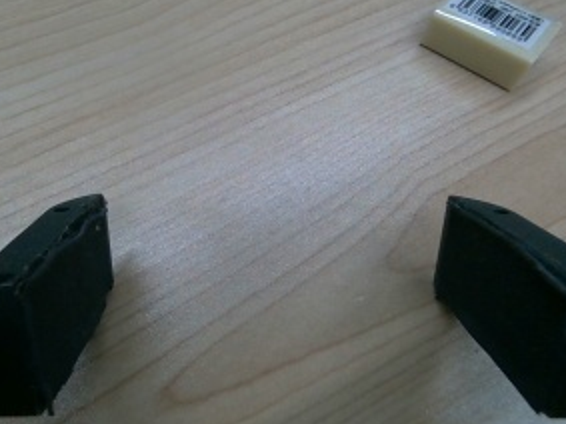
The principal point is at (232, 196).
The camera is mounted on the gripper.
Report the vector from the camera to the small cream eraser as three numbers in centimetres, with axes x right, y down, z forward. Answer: (7.5, -4.7, 12.7)
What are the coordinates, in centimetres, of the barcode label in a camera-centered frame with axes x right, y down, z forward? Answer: (7.6, -5.8, 13.1)
